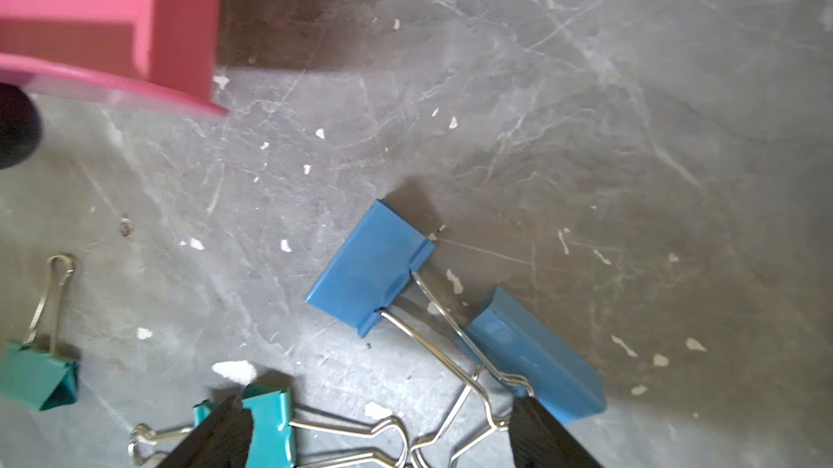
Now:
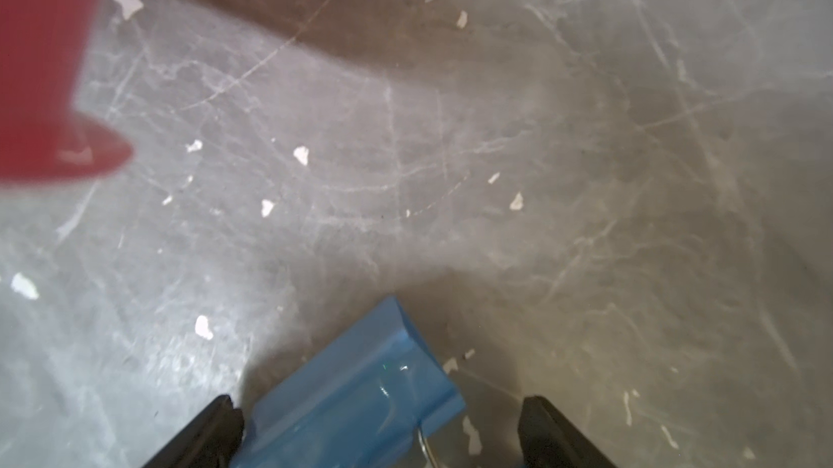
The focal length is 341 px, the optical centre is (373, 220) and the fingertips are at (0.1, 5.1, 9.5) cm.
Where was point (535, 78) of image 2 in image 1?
[449, 42]
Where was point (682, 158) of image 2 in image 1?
[564, 59]
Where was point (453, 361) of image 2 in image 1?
[432, 235]
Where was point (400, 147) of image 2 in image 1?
[374, 111]
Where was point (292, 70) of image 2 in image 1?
[307, 87]
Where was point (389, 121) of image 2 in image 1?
[365, 98]
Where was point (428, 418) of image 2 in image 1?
[414, 260]
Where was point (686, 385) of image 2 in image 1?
[606, 216]
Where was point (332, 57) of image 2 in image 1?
[327, 73]
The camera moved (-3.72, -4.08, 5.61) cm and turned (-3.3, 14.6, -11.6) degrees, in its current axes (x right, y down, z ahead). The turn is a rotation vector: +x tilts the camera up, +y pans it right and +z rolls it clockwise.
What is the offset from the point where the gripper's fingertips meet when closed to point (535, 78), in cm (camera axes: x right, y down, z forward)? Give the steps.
Match in image 1: (449, 42)
Lens distortion: small
Without the rotation = (449, 42) rotated by (3.3, -14.6, 11.6) degrees = (398, 34)
Disparity in x = 398 − 535 = -137 px
Pixels from centre = 398 − 373 = 25 px
Depth = (focal length × move right − pixels from centre × move ahead) / disparity = (341 × (-3.72) − 25 × 5.61) / (-137) = (-1268.52 − 140.25) / (-137) = -1408.77 / (-137) = 10.3 cm
Right of the camera ≈ 4.9 cm
Down from the camera ≈ -4.0 cm
From the fingertips = (right, down, depth) − fingertips = (4.9, -4.0, 10.3) − (0.1, 5.1, 9.5) = (4.8, -9.1, 0.8) cm
Between the fingers? no
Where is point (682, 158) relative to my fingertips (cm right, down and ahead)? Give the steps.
Match in image 1: (564, 59)
Lens distortion: small
Without the rotation = (564, 59) rotated by (3.3, -14.6, 11.6) degrees = (492, 84)
Disparity in x = 492 − 682 = -190 px
Pixels from centre = 492 − 373 = 119 px
Depth = (focal length × move right − pixels from centre × move ahead) / disparity = (341 × (-3.72) − 119 × 5.61) / (-190) = (-1268.52 − 667.59) / (-190) = -1936.11 / (-190) = 10.2 cm
Right of the camera ≈ 9.3 cm
Down from the camera ≈ -1.7 cm
From the fingertips = (right, down, depth) − fingertips = (9.3, -1.7, 10.2) − (0.1, 5.1, 9.5) = (9.2, -6.8, 0.7) cm
Between the fingers? no
